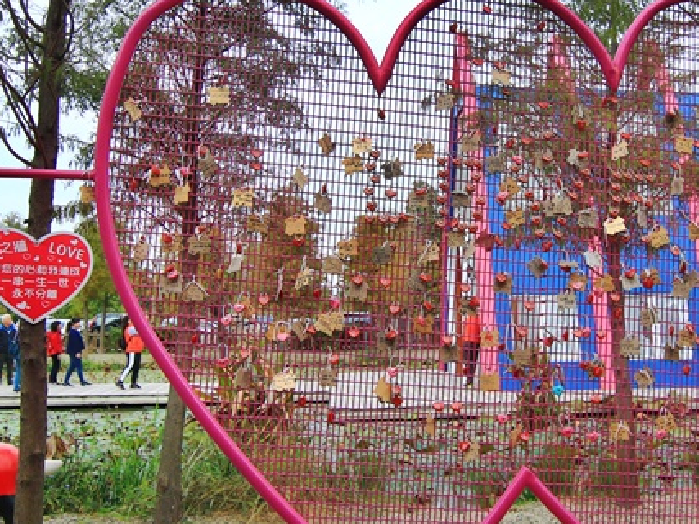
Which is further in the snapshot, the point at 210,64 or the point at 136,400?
the point at 136,400

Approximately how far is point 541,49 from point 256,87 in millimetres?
898

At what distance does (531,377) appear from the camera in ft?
10.0

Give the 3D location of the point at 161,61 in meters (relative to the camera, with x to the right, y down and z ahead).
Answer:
(-0.56, -0.60, 3.07)

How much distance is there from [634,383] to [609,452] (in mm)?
228

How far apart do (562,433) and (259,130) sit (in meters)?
1.31

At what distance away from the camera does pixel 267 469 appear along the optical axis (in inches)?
119

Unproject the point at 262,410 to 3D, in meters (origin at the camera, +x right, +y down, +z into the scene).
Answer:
(-0.25, 0.43, 3.01)

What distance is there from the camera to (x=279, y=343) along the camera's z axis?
298cm

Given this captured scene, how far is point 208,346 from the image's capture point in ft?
9.81

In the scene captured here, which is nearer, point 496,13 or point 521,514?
point 496,13

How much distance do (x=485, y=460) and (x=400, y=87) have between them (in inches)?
45.9

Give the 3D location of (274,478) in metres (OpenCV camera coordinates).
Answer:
(-0.22, 0.64, 3.03)

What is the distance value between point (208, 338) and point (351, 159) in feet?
2.19

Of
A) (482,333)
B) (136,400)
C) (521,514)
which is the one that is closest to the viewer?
(482,333)

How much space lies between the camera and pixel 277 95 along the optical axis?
9.96 ft

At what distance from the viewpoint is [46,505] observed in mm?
7585

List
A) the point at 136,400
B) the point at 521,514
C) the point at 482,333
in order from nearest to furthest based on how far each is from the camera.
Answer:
the point at 482,333, the point at 521,514, the point at 136,400

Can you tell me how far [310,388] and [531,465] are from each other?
0.73 m

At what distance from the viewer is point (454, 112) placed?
10.1 ft

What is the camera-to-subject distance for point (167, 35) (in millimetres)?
3077

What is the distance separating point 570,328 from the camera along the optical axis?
3.08 metres

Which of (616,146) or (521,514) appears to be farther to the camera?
(521,514)
